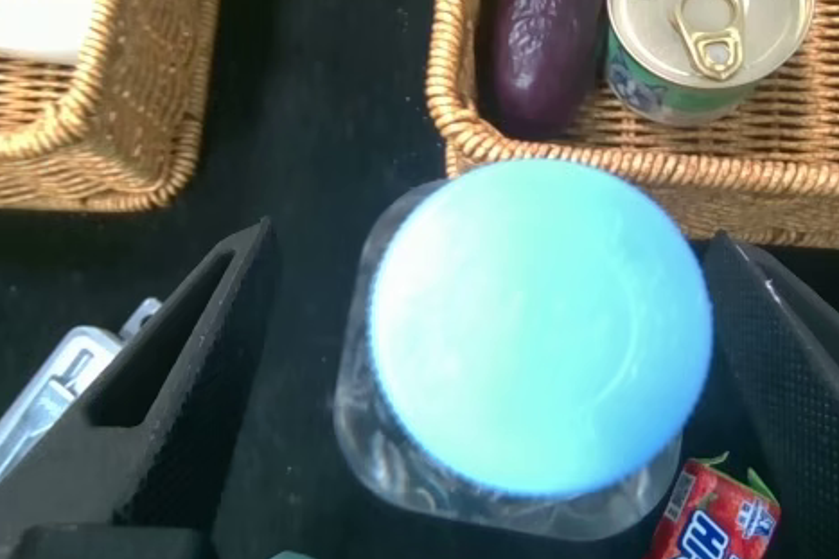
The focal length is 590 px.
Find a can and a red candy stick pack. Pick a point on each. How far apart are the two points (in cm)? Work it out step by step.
Can: pixel (708, 2), depth ≈ 19.7 cm
Red candy stick pack: pixel (721, 514), depth ≈ 18.8 cm
Gap in the image plane ≈ 17.0 cm
Depth gap = 19.7 − 18.8 = 0.9 cm
Straight-line distance = √(gap in the image plane² + depth gap²) = √(17.0² + 0.9²) = 17.0 cm
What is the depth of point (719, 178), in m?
0.160
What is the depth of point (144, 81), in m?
0.209
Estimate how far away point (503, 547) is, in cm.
20.8
